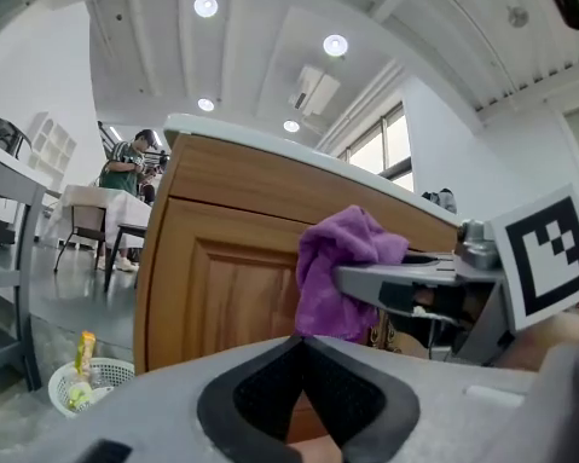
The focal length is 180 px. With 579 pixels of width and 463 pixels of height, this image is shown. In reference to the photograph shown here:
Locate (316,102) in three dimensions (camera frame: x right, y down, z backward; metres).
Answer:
(0.698, -3.688, -4.634)

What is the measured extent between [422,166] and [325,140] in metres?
3.757

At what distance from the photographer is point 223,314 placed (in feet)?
0.547

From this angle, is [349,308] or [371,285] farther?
[349,308]

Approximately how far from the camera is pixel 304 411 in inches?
6.32

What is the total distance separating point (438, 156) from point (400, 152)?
126.2 centimetres

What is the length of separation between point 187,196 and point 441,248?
1.347 ft

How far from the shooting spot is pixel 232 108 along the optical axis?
520.4cm

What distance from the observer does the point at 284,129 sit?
5837mm

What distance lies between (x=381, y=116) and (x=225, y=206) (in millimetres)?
5526

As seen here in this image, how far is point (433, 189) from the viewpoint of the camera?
2.302 m

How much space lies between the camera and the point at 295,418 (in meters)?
0.156

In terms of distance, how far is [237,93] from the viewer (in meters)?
4.641

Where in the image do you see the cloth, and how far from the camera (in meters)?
(322,285), 0.161 meters

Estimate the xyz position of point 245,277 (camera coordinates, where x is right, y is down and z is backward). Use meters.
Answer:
(-0.045, 0.046, -0.180)

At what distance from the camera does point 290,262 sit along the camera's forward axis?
0.194 meters

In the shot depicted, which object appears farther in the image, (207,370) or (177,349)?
(177,349)
